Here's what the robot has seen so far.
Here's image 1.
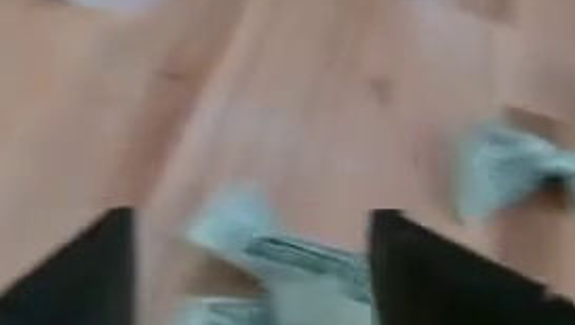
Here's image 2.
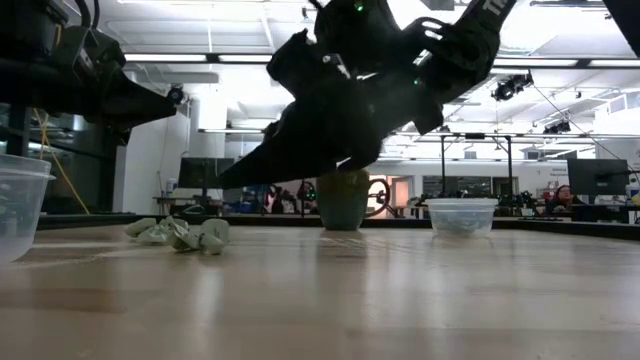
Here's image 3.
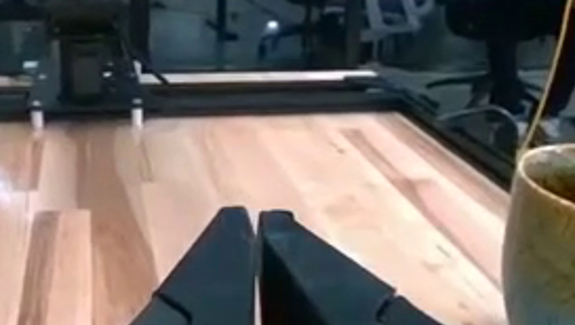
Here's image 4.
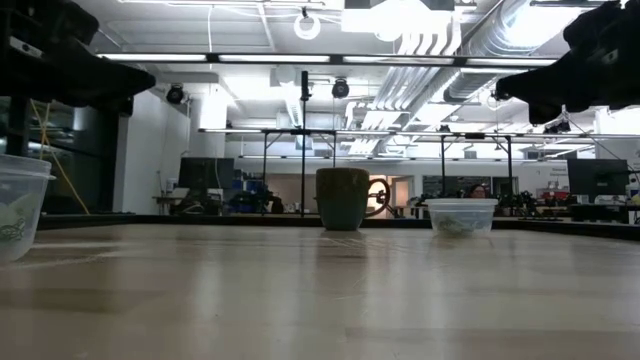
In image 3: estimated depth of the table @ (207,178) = 61.0 cm
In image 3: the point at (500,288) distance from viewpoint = 48.1 cm
